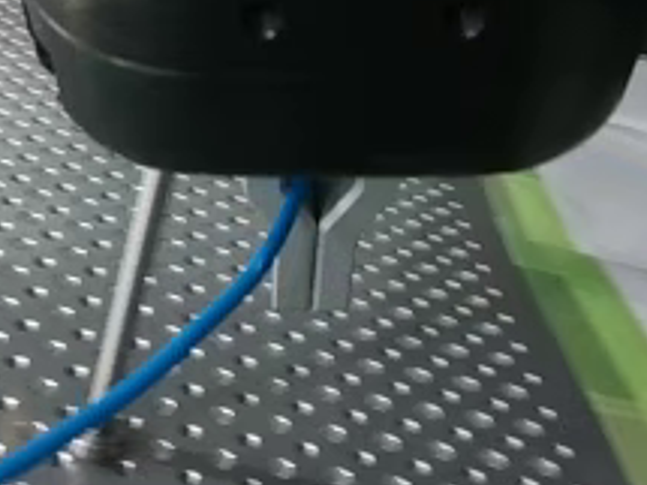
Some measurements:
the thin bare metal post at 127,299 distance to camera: 9.8 inches
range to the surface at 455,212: 19.3 inches
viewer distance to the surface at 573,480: 13.2 inches
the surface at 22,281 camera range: 13.1 inches
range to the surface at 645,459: 14.1 inches
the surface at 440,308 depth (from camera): 15.9 inches
